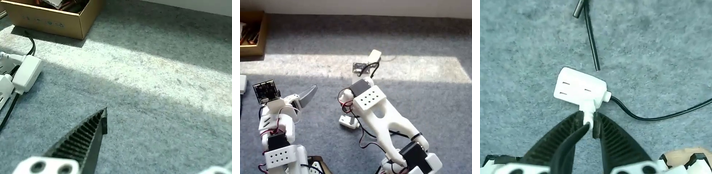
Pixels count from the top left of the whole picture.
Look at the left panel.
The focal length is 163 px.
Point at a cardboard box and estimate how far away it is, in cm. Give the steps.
Position in the image: (51, 20)
Opposite edges: (10, 19), (94, 19)
Span in the image = 94 - 10 = 84 px
Physical span ~ 15.7 cm
Depth = focal length * physical span / span in the image = 163 * 15.7 / 84 = 30.5 cm
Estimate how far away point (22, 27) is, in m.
0.320
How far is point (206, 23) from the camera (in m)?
0.347
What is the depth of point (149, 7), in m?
0.376
